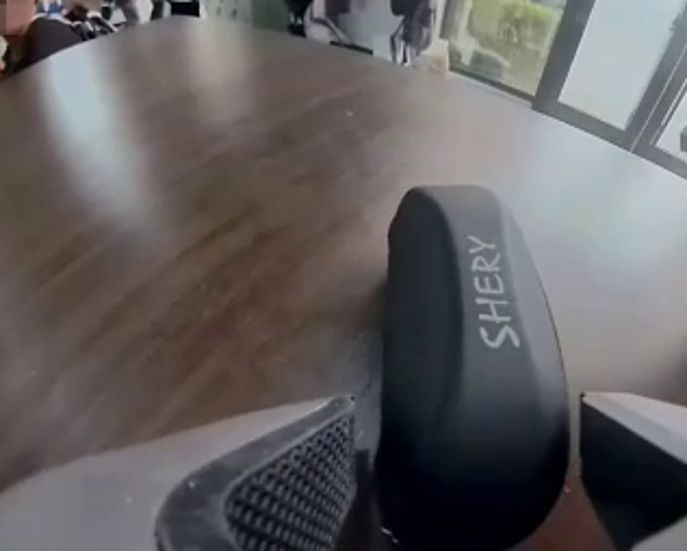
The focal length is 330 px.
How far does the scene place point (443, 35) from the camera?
7.252 feet

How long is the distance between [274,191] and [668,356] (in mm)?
290

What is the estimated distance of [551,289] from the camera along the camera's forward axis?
0.176 meters

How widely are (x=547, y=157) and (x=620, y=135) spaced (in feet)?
7.808

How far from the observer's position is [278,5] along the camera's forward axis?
2514mm

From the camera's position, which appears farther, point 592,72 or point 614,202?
point 592,72

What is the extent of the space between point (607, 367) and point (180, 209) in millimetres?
288

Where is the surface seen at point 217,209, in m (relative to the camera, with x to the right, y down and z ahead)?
(-0.087, -0.043, 0.230)

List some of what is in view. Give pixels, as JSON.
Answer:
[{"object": "dark grey oblong case", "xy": [473, 350]}]

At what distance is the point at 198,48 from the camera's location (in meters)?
0.482

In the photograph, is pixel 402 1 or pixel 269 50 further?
pixel 402 1

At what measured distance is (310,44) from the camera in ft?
1.621

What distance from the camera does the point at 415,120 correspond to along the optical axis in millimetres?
314

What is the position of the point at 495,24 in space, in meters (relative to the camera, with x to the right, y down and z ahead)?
(1.010, -1.917, 1.865)

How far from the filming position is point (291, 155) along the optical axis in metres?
0.269

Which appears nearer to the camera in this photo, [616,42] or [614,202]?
[614,202]

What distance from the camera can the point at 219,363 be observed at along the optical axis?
0.163 meters

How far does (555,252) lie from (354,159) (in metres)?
0.176
